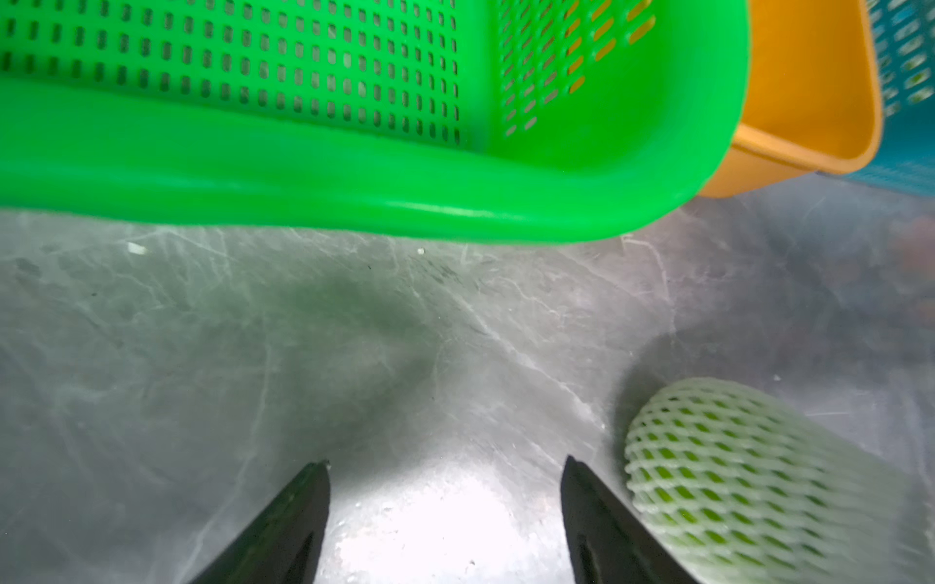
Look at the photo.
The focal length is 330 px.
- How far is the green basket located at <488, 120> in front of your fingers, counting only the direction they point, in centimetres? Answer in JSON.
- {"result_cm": 11.8}
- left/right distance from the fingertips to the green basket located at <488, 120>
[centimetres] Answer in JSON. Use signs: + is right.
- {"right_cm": 1.8}
